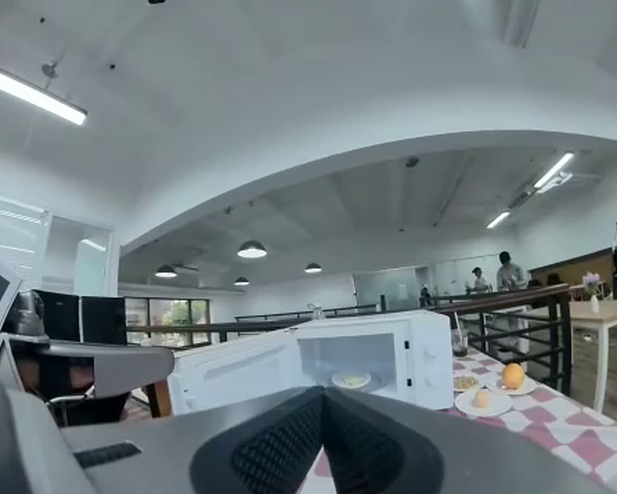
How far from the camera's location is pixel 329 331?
1.770 feet

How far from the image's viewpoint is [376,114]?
1.481 m

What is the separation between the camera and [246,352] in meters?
0.406

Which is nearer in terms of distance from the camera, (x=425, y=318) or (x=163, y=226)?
(x=425, y=318)

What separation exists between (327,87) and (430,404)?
2.222 m

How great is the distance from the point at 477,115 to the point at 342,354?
1890 mm

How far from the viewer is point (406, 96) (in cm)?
142.3

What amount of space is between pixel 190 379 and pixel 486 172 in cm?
398.9

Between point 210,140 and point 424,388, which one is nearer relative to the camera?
point 424,388

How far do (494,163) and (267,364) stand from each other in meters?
3.803

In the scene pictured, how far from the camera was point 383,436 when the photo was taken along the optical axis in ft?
0.164

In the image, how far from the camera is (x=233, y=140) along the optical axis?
1927 mm

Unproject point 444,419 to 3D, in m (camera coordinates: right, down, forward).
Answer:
(0.049, 0.060, 0.049)

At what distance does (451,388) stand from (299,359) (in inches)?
16.51

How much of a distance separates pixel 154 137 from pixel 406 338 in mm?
3325

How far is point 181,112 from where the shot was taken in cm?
209.5

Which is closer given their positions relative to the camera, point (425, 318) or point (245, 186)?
point (425, 318)

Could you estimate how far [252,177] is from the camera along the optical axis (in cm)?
177.3

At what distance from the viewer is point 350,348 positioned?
71.9 centimetres

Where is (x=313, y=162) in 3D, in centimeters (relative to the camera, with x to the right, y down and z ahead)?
(3.2, -66.3, 161.5)

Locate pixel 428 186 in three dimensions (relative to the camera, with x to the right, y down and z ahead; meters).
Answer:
(1.900, -1.039, 3.066)

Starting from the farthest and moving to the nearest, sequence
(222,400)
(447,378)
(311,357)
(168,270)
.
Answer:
1. (168,270)
2. (311,357)
3. (447,378)
4. (222,400)

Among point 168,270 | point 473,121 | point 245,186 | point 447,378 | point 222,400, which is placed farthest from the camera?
point 168,270
